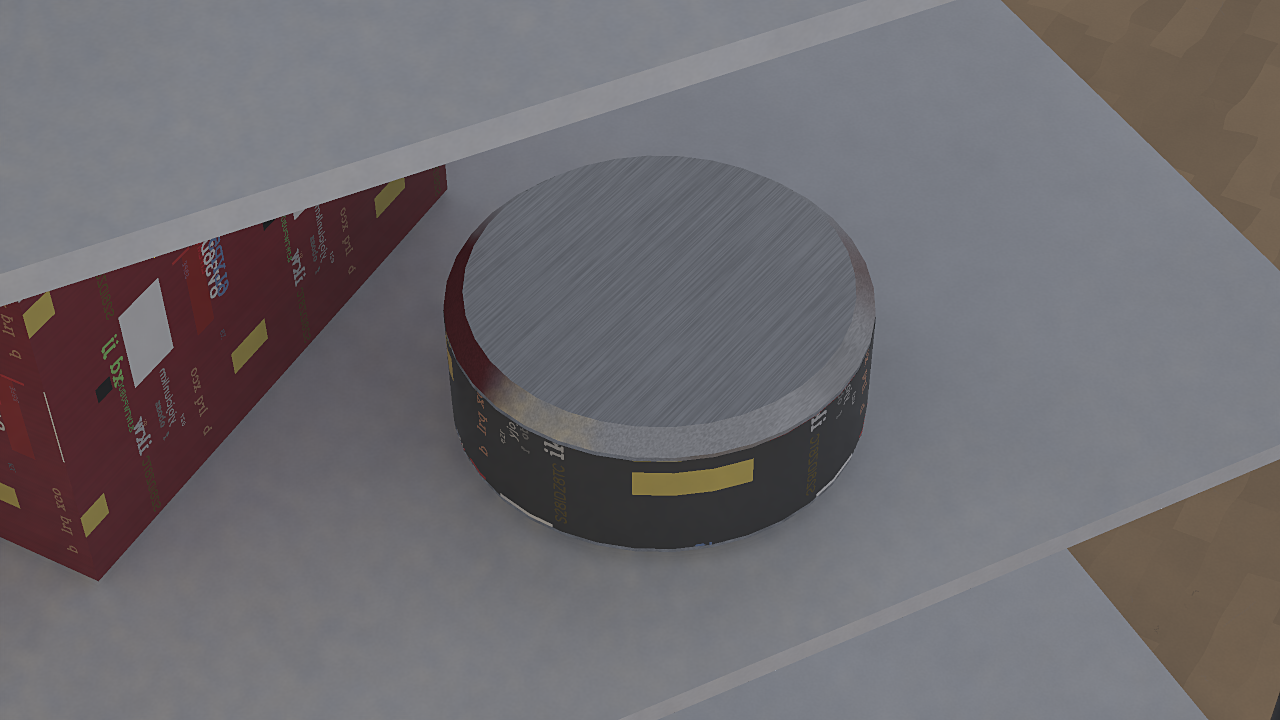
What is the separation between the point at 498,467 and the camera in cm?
42.9

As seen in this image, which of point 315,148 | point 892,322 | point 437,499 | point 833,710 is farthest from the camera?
point 833,710

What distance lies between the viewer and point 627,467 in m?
0.409

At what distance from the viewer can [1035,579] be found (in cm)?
61.3

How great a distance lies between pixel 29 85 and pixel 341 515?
15.6 centimetres

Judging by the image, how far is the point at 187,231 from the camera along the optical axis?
0.925 feet

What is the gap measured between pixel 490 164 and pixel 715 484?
13.0cm

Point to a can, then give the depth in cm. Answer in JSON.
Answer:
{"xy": [659, 352], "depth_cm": 42.0}

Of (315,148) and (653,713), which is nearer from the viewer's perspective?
(315,148)

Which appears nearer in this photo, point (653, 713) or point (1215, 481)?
point (653, 713)

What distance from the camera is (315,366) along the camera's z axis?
0.467 m

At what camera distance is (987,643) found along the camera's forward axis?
1.960 ft

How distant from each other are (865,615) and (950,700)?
17.4cm

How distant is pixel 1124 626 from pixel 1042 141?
15.4cm

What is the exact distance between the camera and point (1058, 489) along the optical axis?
1.449 ft

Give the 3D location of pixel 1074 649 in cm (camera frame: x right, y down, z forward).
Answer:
(11.7, 7.8, 59.6)

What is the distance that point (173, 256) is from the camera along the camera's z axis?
41.1cm

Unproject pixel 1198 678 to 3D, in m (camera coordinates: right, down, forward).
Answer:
(0.150, 0.086, 0.595)
